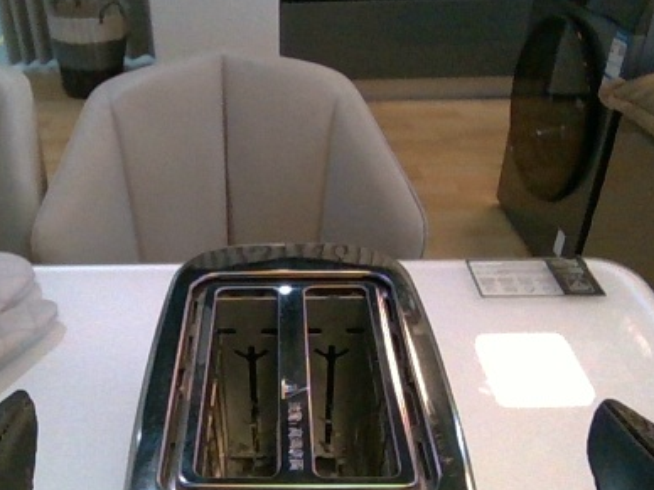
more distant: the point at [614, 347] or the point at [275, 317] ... The point at [614, 347].
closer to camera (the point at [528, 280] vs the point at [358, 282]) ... The point at [358, 282].
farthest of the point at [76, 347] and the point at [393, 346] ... The point at [76, 347].
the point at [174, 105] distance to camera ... 880 millimetres.
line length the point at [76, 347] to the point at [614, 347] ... 524 millimetres.
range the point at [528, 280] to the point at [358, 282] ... 403 millimetres.
